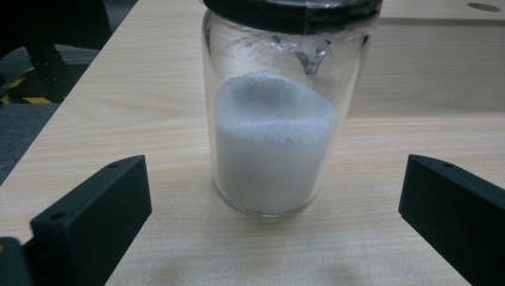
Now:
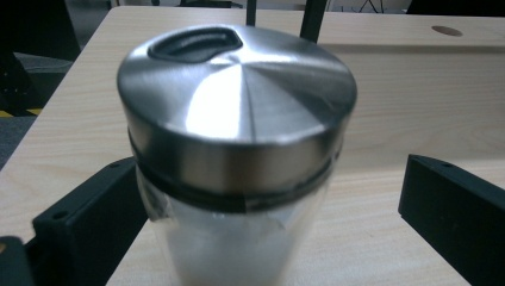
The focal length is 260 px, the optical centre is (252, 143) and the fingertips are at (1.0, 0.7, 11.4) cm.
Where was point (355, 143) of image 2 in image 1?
[384, 94]
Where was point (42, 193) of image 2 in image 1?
[98, 118]
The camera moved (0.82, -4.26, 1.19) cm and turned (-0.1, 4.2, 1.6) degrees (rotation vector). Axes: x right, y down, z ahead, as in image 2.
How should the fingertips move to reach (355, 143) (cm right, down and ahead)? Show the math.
Match in image 1: (384, 94)
Lens distortion: small
Without the rotation = (384, 94) rotated by (0.1, -4.2, -1.6) degrees = (360, 92)
Disparity in y = 92 - 143 = -51 px
Pixels from centre = 92 - 143 = -51 px
Depth = (focal length * move down - pixels from centre * move ahead) / disparity = (260 * (-4.26) - (-51) * 1.19) / (-51) = (-1107.6 - (-60.69)) / (-51) = -1046.91 / (-51) = 20.5 cm
Right of the camera = (x - centre x) * depth / focal length = (355 - 252) * 20.5 / 260 = 8.1 cm
Down from the camera = (y - centre y) * depth / focal length = (143 - 143) * 20.5 / 260 = 0.0 cm
From the fingertips = (right, down, depth) - fingertips = (8.1, 0.0, 20.5) - (1.0, 0.7, 11.4) = (7.1, -0.7, 9.1) cm
Between the fingers? no
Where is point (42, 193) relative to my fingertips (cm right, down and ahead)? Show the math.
Match in image 1: (98, 118)
Lens distortion: small
Without the rotation = (98, 118) rotated by (0.1, -4.2, -1.6) degrees = (70, 121)
Disparity in y = 121 - 193 = -72 px
Pixels from centre = 121 - 143 = -22 px
Depth = (focal length * move down - pixels from centre * move ahead) / disparity = (260 * (-4.26) - (-22) * 1.19) / (-72) = (-1107.6 - (-26.18)) / (-72) = -1081.42 / (-72) = 15.0 cm
Right of the camera: about -12.3 cm
Down from the camera: about 2.9 cm
From the fingertips = (right, down, depth) - fingertips = (-12.3, 2.9, 15.0) - (1.0, 0.7, 11.4) = (-13.3, 2.2, 3.6) cm
Between the fingers? no
